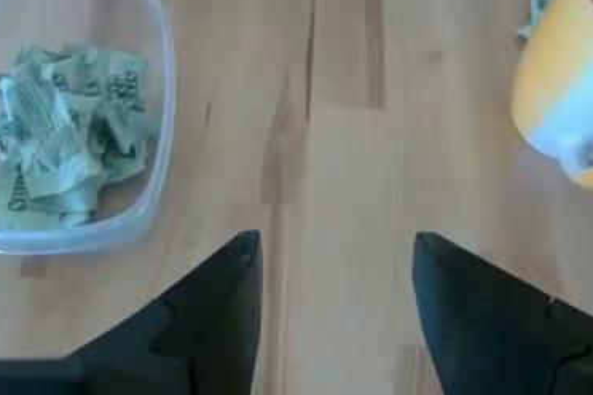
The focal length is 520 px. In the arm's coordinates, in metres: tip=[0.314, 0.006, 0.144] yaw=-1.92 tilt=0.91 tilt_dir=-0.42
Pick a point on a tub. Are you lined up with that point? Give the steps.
Tub: at (66, 136)
Going straight down, the gripper lands at: (291, 373)
Offset right in the image ≈ -0.102 m
Offset up in the image ≈ 0.088 m
Image right, in the arm's axes = (cos(yaw), sin(yaw)) = (cos(-1.92), sin(-1.92)) = (-0.342, -0.940)
Image up, in the arm's axes = (-sin(yaw), cos(yaw)) = (0.940, -0.342)
Move = offset right × image right + offset up × image up = -0.102 × (-0.342, -0.940) + 0.088 × (0.940, -0.342) = (0.118, 0.066) m
Target = tip + move = (0.314, 0.006) + (0.118, 0.066) = (0.432, 0.072) m
Distance to move = √(0.118² + 0.066²) = 0.135 m
Lined up (within 0.02 m)? 0.135 ≥ 0.02, so no
